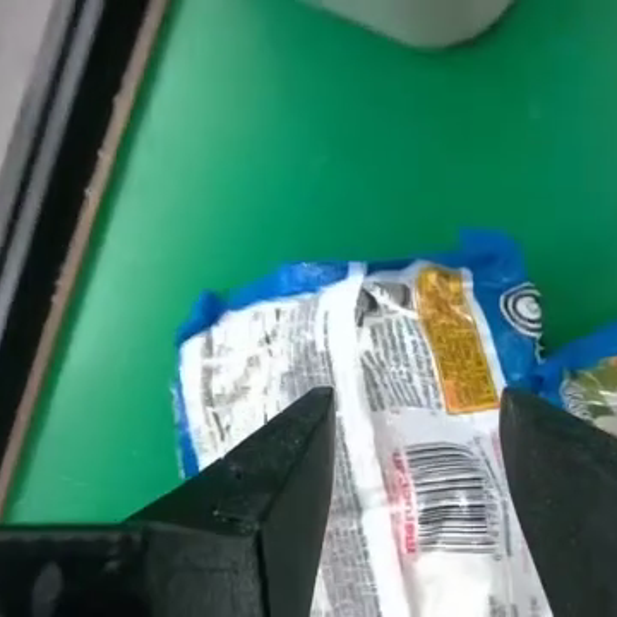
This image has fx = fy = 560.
Question: Does a 5.4 centimeters forward stroke of the gripper leave the fingertips short of the barcode near 420,484? Format: JSON
Answer: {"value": false}

Question: Judging by the image, which way, down or up, should the barcode near 420,484 go to reach the blue-and-white noodle packet near 396,379? Format: JSON
Answer: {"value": "up"}

Question: Would the fingertips stop short of the blue-and-white noodle packet near 396,379 with the gripper advancing 2 centimeters? Format: JSON
Answer: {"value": true}

